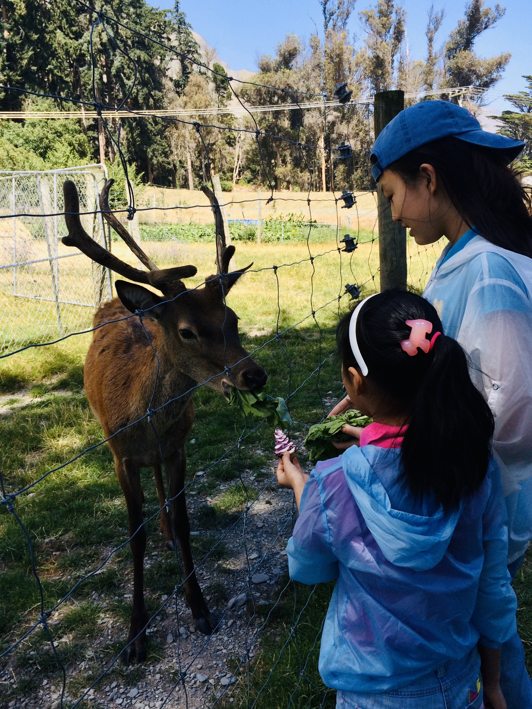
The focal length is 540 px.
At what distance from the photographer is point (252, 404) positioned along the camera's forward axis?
2.47 metres

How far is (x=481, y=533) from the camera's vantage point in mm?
1405

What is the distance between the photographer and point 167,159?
126 ft

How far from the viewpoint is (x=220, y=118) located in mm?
39375

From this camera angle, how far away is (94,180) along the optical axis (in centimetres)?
825

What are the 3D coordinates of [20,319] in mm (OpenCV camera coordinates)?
(-3918, -557, 8602)

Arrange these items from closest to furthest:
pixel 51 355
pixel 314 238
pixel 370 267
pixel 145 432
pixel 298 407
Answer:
pixel 145 432, pixel 298 407, pixel 51 355, pixel 370 267, pixel 314 238

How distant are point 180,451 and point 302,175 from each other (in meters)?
36.7

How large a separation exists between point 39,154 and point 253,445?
32163 mm

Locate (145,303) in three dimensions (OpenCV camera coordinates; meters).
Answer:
(-0.62, -0.26, 2.80)

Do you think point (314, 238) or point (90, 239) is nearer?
point (90, 239)

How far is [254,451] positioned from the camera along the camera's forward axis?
4668 millimetres

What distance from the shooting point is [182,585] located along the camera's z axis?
307 centimetres

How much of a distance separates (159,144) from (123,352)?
1487 inches

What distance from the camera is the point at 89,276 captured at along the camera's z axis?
9.47 m

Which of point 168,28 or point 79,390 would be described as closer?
point 79,390

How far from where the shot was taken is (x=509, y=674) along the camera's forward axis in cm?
177

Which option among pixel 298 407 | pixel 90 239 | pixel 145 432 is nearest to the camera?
pixel 90 239

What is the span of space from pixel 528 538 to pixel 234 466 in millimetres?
2999

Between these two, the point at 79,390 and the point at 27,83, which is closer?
the point at 79,390

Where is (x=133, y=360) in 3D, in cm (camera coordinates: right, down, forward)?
(-80, 4, 323)

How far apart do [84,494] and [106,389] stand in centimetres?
133

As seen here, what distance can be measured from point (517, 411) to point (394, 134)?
904mm
